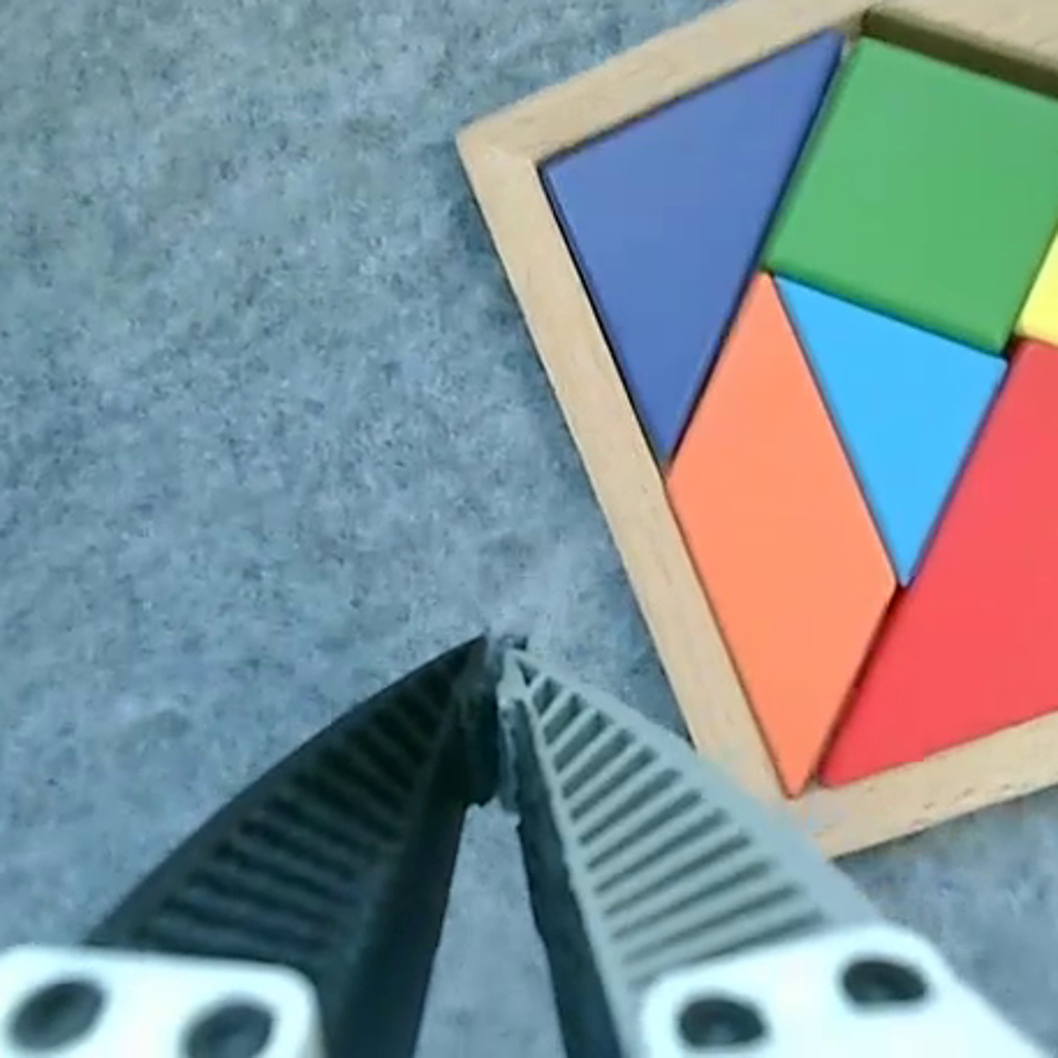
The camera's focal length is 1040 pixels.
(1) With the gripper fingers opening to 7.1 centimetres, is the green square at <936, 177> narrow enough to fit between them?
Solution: Yes.
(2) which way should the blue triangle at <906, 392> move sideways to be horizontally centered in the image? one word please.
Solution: left
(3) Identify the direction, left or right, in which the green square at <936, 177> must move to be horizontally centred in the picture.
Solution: left
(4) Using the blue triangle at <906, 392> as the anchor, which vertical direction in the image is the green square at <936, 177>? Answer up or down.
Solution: up
